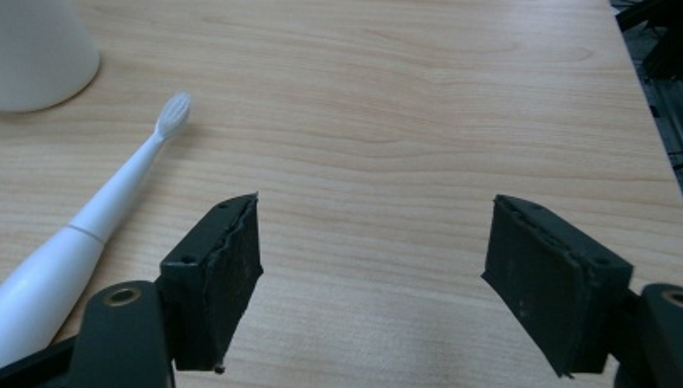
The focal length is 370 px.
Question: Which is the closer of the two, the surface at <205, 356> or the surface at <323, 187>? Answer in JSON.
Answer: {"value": "surface at <205, 356>"}

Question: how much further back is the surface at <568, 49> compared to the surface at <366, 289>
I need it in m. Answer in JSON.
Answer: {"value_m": 0.079}

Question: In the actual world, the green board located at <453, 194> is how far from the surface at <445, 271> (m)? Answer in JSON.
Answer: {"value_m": null}

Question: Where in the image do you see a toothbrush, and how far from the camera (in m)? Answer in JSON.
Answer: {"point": [88, 224], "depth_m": 0.149}

